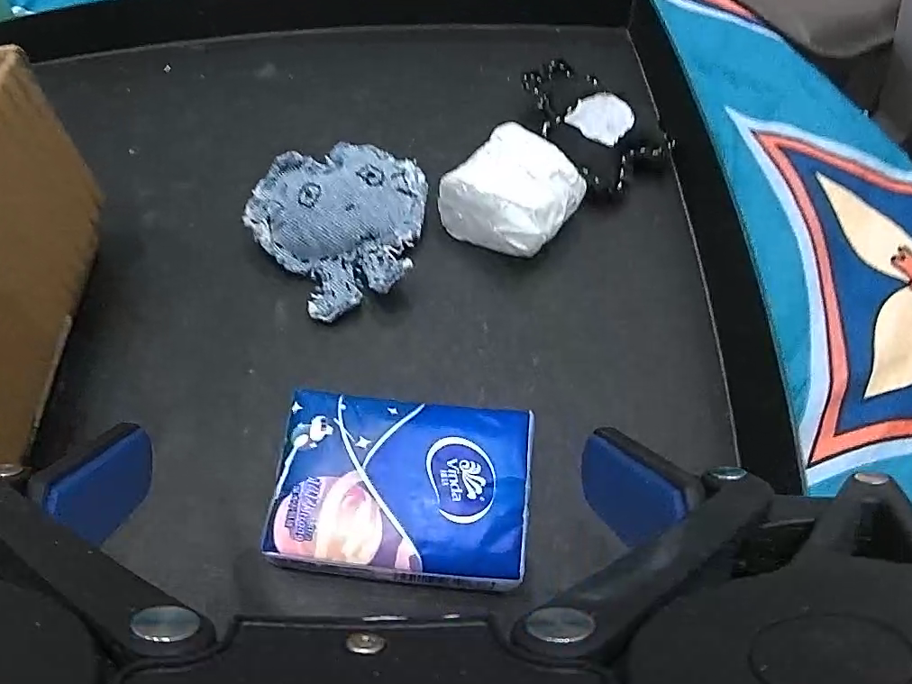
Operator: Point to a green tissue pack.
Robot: There isn't a green tissue pack in this view.
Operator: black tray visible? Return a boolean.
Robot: True
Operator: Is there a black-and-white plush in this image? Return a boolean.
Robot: True
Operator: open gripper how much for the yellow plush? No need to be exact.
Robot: I can't find the yellow plush in this picture.
